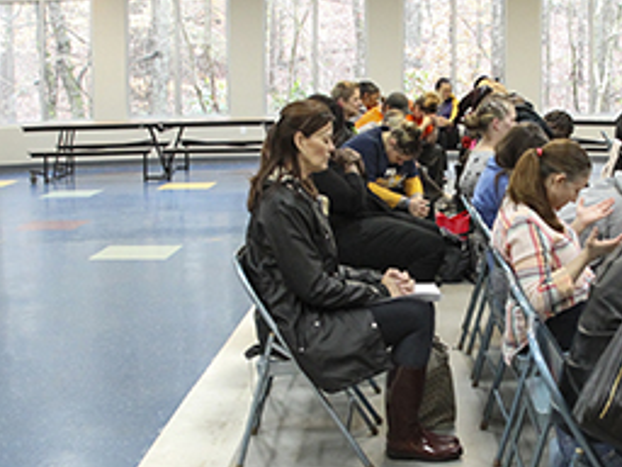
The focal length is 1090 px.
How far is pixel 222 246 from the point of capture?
8.51 m

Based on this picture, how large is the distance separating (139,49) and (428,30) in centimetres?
439

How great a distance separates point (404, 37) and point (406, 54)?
25 cm

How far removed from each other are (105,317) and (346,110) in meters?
2.88

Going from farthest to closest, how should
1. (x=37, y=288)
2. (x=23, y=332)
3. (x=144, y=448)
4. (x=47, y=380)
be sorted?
(x=37, y=288) → (x=23, y=332) → (x=47, y=380) → (x=144, y=448)

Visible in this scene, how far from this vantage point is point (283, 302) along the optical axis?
3.51m

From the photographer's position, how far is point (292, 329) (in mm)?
3487

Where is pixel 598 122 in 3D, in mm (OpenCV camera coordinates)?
(3749, -1452, 13926)

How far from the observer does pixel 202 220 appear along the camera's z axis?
33.2 feet

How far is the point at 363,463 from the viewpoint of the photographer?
12.0 ft

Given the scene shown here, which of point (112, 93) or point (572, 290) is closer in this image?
point (572, 290)

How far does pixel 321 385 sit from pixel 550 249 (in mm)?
849

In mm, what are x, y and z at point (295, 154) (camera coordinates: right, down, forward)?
(-45, -265, 3756)

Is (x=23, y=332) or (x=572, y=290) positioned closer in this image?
(x=572, y=290)

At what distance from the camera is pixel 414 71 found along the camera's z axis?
16.4 m

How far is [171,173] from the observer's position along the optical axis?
572 inches

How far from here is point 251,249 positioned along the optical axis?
11.8ft

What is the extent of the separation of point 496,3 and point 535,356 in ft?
46.4

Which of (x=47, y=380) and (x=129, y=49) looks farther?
(x=129, y=49)

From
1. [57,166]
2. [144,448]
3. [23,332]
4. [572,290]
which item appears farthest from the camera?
[57,166]

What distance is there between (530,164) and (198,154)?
43.4 ft

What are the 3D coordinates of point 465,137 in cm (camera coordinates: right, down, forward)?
(128, -80, 899)

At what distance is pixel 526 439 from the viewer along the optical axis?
3836 millimetres
